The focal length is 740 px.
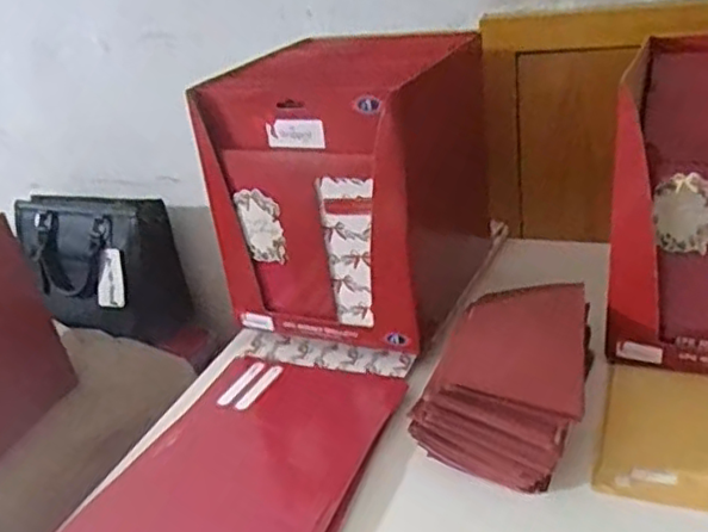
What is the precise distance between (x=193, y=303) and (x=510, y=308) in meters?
0.612

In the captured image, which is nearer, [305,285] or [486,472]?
[486,472]

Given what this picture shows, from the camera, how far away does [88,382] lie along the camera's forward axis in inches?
36.19

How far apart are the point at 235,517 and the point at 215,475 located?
5.0 centimetres

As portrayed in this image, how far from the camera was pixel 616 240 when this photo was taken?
0.606 metres

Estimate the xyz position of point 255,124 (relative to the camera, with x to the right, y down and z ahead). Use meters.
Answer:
(-0.085, -0.123, 0.643)

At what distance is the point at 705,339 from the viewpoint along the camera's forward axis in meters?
0.641

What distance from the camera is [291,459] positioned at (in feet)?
2.339

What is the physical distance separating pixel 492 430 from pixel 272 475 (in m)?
0.268

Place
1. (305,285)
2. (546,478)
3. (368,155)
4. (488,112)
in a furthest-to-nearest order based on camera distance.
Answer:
(488,112)
(305,285)
(368,155)
(546,478)

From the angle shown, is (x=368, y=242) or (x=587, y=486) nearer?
(x=587, y=486)

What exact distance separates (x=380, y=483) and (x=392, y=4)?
22.32 inches

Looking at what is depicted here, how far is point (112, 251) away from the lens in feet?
3.438

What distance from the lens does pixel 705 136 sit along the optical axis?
2.206 ft

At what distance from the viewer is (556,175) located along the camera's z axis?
874mm

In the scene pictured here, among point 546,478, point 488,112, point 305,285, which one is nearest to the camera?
point 546,478

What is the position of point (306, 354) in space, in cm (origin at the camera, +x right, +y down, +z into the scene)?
(-4.5, 8.6, 71.4)

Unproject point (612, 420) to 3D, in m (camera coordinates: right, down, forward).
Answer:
(0.202, 0.121, 0.578)

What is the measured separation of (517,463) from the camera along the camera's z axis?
1.707 feet

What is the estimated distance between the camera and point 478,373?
1.732 ft

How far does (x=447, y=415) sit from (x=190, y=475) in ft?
0.837

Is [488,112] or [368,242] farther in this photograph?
[488,112]

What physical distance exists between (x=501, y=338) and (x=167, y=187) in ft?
2.213
